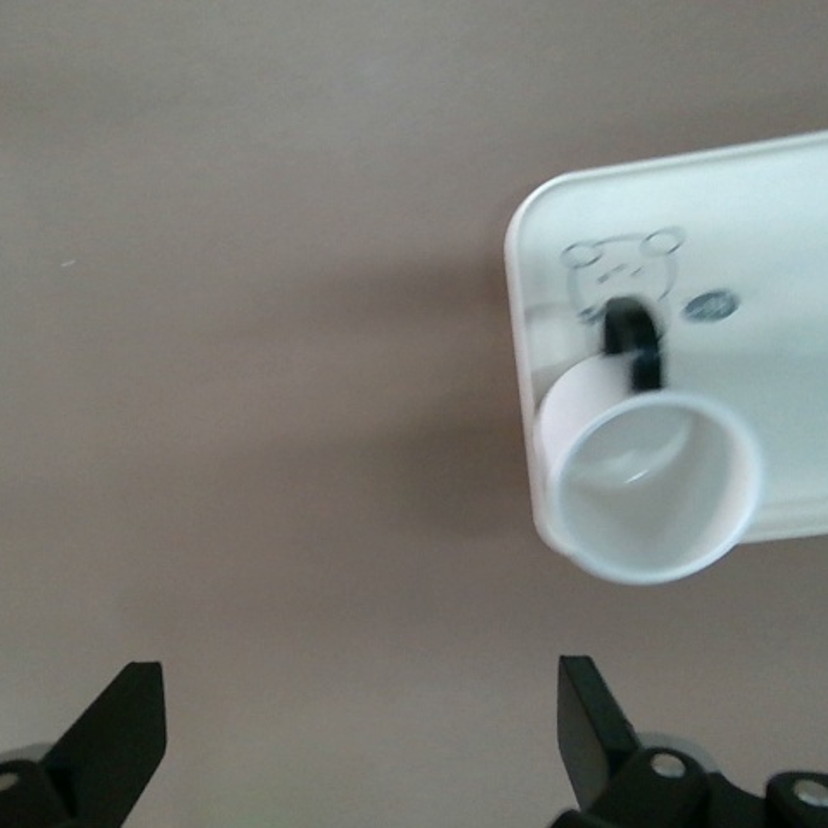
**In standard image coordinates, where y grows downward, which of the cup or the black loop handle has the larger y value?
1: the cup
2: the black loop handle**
1

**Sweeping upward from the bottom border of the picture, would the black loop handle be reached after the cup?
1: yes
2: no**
1

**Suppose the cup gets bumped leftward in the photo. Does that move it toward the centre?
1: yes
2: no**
1

